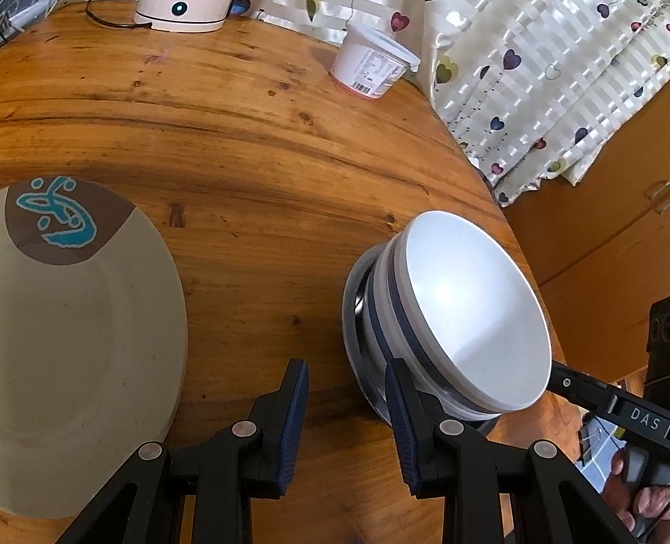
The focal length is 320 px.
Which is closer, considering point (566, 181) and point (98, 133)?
point (98, 133)

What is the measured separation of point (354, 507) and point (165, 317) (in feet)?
0.437

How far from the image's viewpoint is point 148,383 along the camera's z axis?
97mm

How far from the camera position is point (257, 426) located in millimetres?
78

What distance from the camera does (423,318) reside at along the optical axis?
113mm

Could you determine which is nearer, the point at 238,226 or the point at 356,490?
the point at 356,490

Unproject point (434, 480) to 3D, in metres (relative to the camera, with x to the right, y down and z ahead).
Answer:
(0.024, 0.051, 0.062)

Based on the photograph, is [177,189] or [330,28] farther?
[330,28]

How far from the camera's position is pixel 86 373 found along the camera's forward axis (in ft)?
0.295

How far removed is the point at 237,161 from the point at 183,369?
0.544ft

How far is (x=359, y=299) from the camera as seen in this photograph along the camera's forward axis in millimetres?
146

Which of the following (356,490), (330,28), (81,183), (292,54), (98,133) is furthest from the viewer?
(330,28)

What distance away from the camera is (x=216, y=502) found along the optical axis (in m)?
0.050

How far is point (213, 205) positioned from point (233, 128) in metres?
0.091

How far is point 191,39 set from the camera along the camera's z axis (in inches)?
11.63

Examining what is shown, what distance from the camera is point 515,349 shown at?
0.152 metres

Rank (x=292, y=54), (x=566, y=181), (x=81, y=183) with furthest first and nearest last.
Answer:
(x=566, y=181) > (x=292, y=54) > (x=81, y=183)

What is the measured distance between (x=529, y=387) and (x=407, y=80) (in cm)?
70.9

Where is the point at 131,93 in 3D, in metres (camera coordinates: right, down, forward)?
(-0.179, -0.158, 0.202)

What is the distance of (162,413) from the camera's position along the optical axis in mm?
93

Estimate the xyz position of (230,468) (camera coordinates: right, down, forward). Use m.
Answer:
(-0.025, 0.046, 0.061)

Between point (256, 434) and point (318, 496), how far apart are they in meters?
0.089

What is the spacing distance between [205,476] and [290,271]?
0.472 ft
